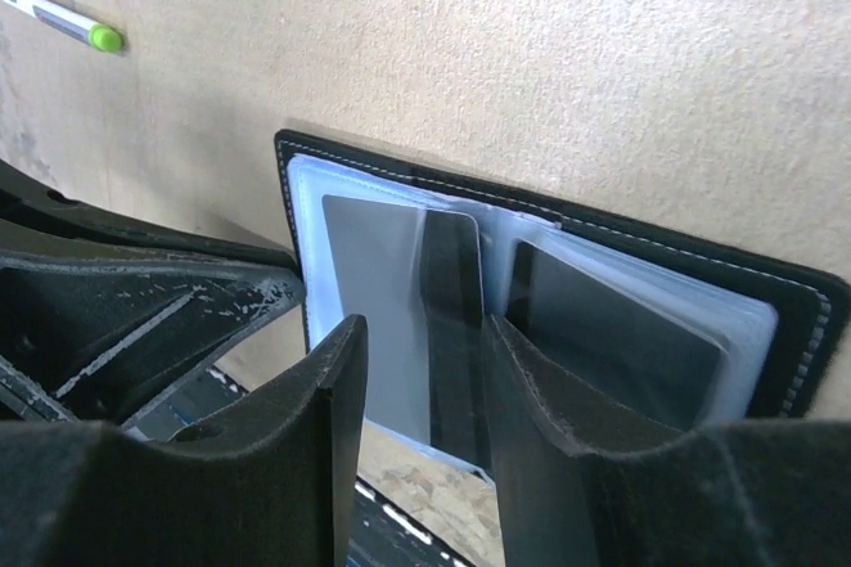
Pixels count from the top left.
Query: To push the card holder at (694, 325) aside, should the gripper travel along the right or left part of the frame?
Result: right
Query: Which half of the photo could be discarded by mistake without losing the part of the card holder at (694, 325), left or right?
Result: left
